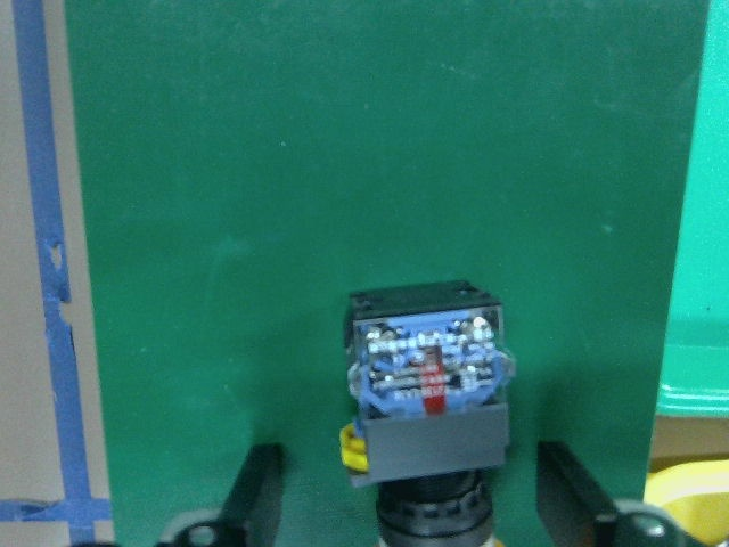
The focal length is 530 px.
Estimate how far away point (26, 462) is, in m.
0.208
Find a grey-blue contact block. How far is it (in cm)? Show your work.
Position in the image: (451, 441)
Endpoints: (367, 450), (508, 436)
Size in pixels = sqrt((508 - 367)**2 + (450 - 436)**2) = 142 px
Real size ~ 3.3 cm
Depth = focal length * real size / size in pixels = 530 * 3.3 / 142 = 12.3 cm
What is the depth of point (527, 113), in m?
0.128
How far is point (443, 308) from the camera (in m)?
0.121
